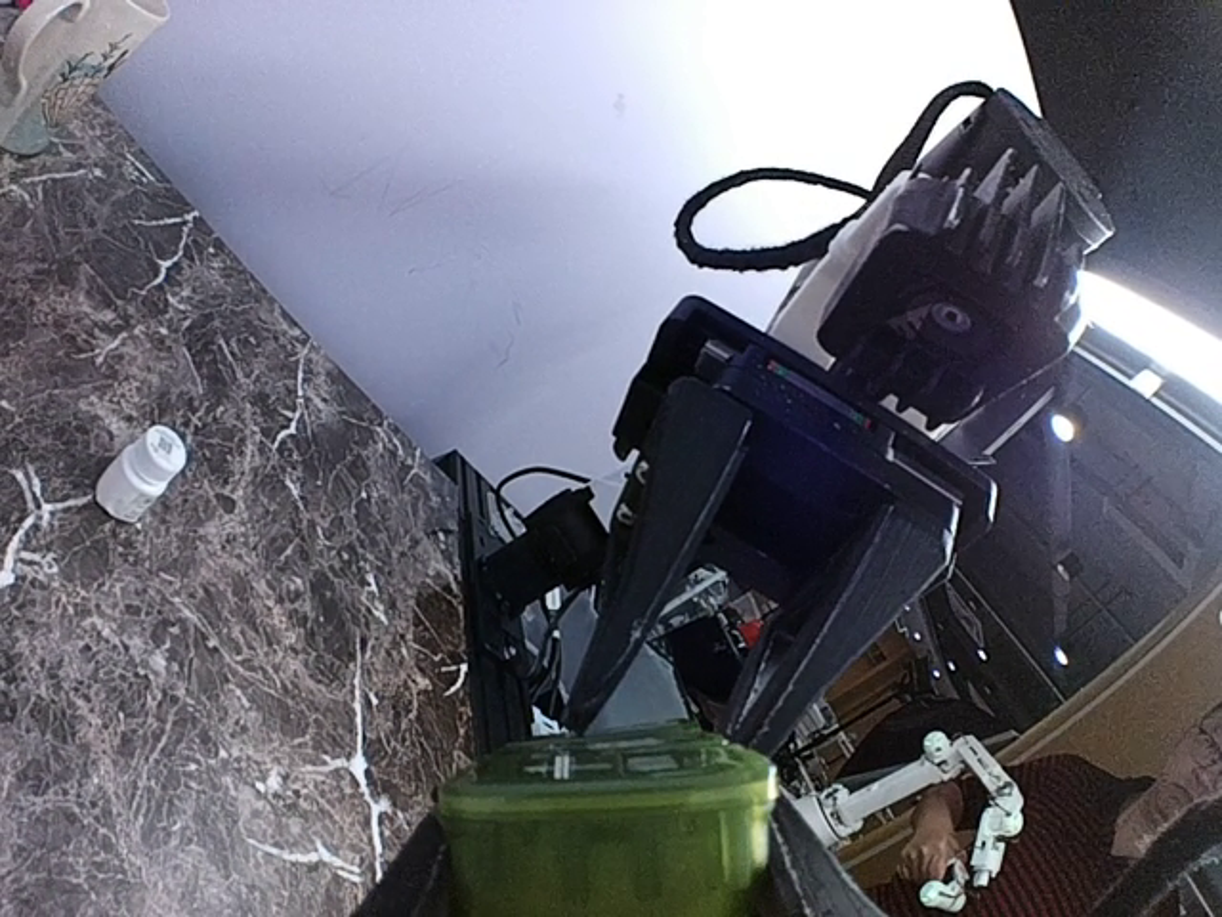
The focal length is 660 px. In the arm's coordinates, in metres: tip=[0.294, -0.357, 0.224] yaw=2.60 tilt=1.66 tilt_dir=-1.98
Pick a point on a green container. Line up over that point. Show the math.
Green container: pixel (634, 822)
Spot straight below the gripper: (610, 808)
Gap right in the picture ≈ -0.014 m (as if seen from straight overhead; perspective puts the point's pixel right of the landing spot)
Gap up in the picture ≈ -0.023 m
Picture right, in the arm's axes = (cos(yaw), sin(yaw)) = (cos(2.60), sin(2.60)) = (-0.857, 0.516)
Picture up, in the arm's axes = (-sin(yaw), cos(yaw)) = (-0.516, -0.857)
Move = gap right × picture right + gap up × picture up = -0.014 × (-0.857, 0.516) + (-0.023) × (-0.516, -0.857) = (0.024, 0.012) m
Goal = tip + move = (0.294, -0.357) + (0.024, 0.012) = (0.318, -0.345) m
Distance to move = √(0.024² + 0.012²) = 0.027 m
Lined up to begin with (within 0.02 m)? 0.027 ≥ 0.02, so no
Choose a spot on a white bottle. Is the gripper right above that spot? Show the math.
White bottle: pixel (149, 463)
Spot straight below the gripper: (610, 808)
Gap right in the picture ≈ -0.134 m
Gap up in the picture ≈ 0.173 m
Picture right, in the arm's axes = (cos(yaw), sin(yaw)) = (cos(2.60), sin(2.60)) = (-0.857, 0.516)
Picture up, in the arm's axes = (-sin(yaw), cos(yaw)) = (-0.516, -0.857)
Move = gap right × picture right + gap up × picture up = -0.134 × (-0.857, 0.516) + 0.173 × (-0.516, -0.857) = (0.026, -0.217) m
Goal = tip + move = (0.294, -0.357) + (0.026, -0.217) = (0.320, -0.574) m
Distance to move = √(0.026² + (-0.217)²) = 0.219 m
Lined up (within 0.02 m)? 0.219 ≥ 0.02, so no
